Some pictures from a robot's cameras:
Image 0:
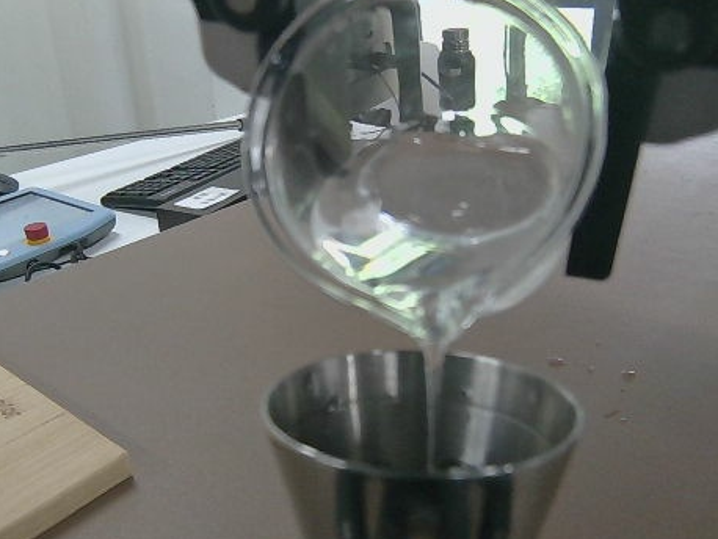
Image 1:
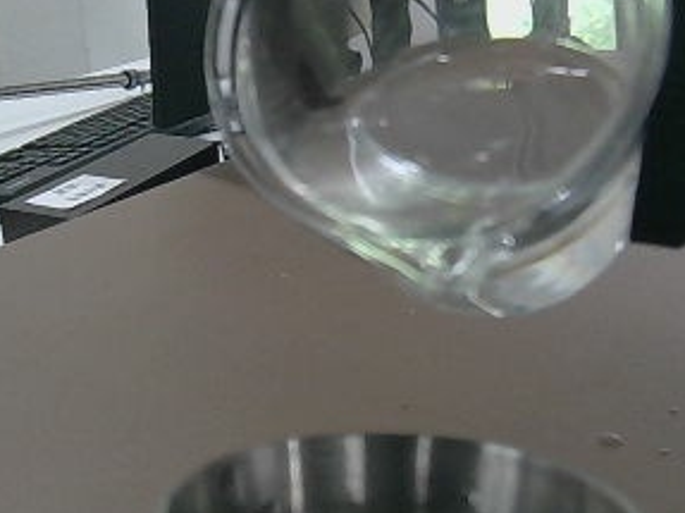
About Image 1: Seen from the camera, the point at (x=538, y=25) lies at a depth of 16.9 centimeters.
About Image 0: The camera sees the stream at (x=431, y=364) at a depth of 12.4 centimeters.
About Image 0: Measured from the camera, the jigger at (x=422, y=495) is 8.8 centimeters away.
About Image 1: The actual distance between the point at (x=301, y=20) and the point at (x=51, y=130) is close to 125.1 centimeters.
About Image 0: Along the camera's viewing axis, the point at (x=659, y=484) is 39.6 centimeters out.
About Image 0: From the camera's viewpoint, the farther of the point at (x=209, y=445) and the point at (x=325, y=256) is the point at (x=209, y=445).
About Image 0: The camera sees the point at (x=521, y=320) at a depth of 56.3 centimeters.
